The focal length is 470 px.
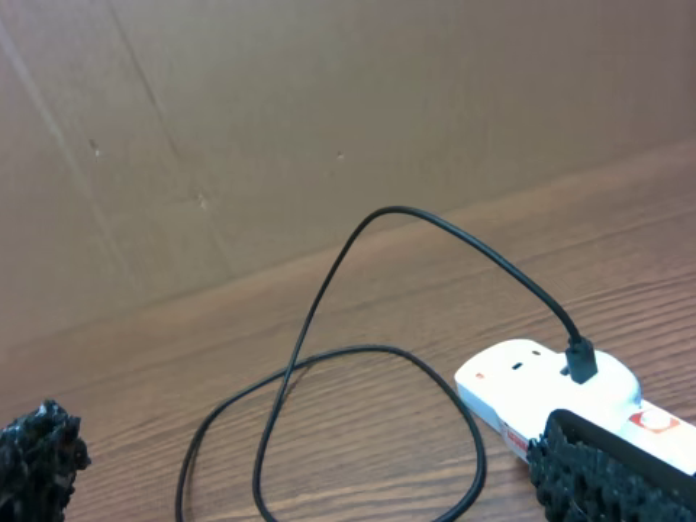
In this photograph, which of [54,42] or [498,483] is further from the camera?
[54,42]

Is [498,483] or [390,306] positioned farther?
[390,306]

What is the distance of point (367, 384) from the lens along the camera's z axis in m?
0.38

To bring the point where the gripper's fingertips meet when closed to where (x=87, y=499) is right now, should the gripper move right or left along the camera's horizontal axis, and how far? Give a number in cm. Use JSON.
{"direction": "left", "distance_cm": 19.9}

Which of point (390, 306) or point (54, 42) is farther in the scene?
point (54, 42)

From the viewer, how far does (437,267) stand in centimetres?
50.5

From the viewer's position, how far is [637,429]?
25.2 cm

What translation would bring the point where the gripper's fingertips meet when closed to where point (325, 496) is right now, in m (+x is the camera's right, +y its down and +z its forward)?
(-0.008, 0.116, 0.205)

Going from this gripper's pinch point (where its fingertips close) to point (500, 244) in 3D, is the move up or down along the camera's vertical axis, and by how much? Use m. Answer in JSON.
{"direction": "up", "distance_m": 0.052}

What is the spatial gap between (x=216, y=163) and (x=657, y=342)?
0.49m

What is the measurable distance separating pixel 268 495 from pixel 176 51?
479 mm

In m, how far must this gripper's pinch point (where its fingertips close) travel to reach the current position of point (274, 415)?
0.30

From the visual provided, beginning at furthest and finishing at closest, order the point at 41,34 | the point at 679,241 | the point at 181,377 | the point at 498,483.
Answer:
the point at 41,34 → the point at 181,377 → the point at 679,241 → the point at 498,483

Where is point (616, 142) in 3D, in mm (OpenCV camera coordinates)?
(327, -145, 595)

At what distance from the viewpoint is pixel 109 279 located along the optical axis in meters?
0.64

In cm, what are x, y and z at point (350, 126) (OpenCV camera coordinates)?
(0.2, -16.3, 57.3)

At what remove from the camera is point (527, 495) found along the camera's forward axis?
0.26 metres

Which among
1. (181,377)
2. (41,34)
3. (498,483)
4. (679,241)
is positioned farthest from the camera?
(41,34)

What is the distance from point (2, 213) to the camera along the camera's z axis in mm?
599

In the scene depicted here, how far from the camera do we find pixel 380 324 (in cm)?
44.7

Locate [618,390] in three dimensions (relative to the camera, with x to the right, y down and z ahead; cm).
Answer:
(13.8, 6.7, 25.0)

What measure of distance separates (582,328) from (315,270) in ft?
1.03

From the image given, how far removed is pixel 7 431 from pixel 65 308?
68.9cm

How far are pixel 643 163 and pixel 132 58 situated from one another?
611mm

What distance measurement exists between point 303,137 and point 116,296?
13.95 inches

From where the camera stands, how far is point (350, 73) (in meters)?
0.55

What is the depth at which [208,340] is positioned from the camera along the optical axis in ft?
1.70
